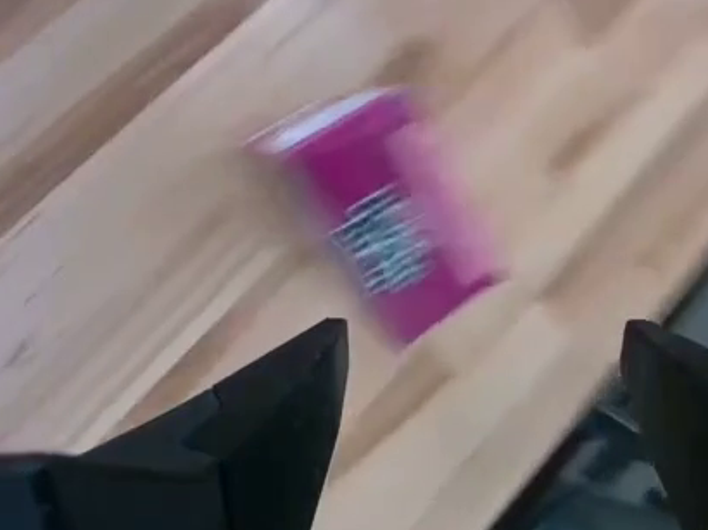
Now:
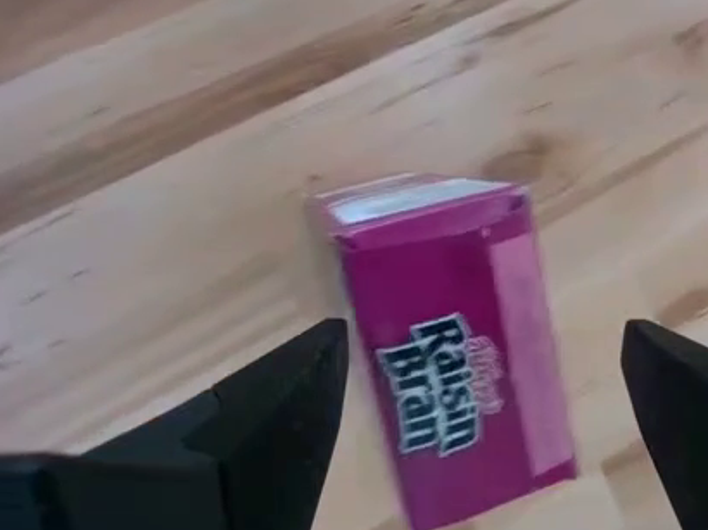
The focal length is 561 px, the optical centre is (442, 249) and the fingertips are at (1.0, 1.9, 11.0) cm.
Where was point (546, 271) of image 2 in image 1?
[454, 147]
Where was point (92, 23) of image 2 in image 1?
out of view
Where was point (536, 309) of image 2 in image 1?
[442, 175]
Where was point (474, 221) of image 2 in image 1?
[385, 118]
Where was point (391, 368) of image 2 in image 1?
[342, 242]
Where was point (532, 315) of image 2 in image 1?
[439, 179]
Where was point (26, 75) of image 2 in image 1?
out of view
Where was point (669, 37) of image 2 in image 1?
out of view
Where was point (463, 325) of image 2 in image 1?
[388, 196]
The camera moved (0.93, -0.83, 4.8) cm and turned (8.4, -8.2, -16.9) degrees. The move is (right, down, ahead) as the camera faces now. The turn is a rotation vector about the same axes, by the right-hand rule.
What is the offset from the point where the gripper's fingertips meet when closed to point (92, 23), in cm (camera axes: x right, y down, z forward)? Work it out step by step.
Match in image 1: out of view, so can't triangulate
Depth by eye ≈ 19.5 cm
Right of the camera ≈ -12.3 cm
Down from the camera ≈ -8.0 cm
Offset = (right, down, depth) − fingertips = (-12.3, -8.0, 19.5) − (1.0, 1.9, 11.0) = (-13.3, -9.9, 8.5) cm
Would closing now pinch that exact spot? no
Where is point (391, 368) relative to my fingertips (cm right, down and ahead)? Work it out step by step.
Match in image 1: (342, 242)
Lens distortion: small
Without the rotation = (342, 242) rotated by (-8.4, 8.2, 16.9) degrees = (416, 306)
Shift in y = 306 − 368 = -62 px
Pixels from centre = 306 − 249 = 57 px
Depth = (focal length × move down − pixels from centre × move ahead) / shift = (561 × (-0.83) − 57 × 4.8) / (-62) = (-465.63 − 273.6) / (-62) = -739.23 / (-62) = 11.9 cm
Right of the camera = (x − centre x) × depth / focal length = (391 − 442) × 11.9 / 561 = -1.1 cm
Down from the camera = (y − centre y) × depth / focal length = (368 − 249) × 11.9 / 561 = 2.5 cm
Offset = (right, down, depth) − fingertips = (-1.1, 2.5, 11.9) − (1.0, 1.9, 11.0) = (-2.1, 0.6, 0.9) cm
Would closing now pinch that exact spot? maybe
